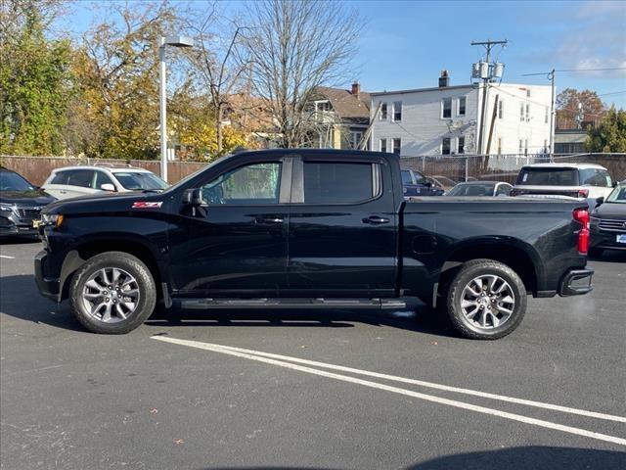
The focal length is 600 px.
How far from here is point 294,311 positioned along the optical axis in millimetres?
7246

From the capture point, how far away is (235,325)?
6652 mm

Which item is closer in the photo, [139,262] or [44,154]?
[139,262]

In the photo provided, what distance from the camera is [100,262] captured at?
619 cm

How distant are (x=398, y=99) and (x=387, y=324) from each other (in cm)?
4364

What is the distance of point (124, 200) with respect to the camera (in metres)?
6.23

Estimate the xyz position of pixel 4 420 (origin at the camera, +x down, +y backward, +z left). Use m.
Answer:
(1.30, -4.22, 2.17)

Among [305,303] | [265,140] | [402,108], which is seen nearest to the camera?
[305,303]

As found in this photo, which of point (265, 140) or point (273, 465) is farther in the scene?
point (265, 140)

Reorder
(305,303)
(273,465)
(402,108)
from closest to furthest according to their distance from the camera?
1. (273,465)
2. (305,303)
3. (402,108)

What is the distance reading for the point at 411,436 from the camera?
396cm

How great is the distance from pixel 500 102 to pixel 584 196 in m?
35.0

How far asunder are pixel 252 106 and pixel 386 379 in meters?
17.4

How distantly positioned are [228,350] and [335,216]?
1703mm

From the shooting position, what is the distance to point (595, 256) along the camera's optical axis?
12531 millimetres

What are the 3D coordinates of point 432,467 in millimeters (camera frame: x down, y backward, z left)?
(1379, -3559, -711)

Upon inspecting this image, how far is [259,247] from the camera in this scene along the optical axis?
20.1 ft

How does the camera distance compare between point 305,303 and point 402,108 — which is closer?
point 305,303

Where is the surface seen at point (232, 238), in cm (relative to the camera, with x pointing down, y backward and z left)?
(3, -611, 82)

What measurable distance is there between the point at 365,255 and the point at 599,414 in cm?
262

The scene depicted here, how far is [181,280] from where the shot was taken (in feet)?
20.4

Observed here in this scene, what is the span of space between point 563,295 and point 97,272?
4874 mm

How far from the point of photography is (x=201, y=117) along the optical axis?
25547 mm
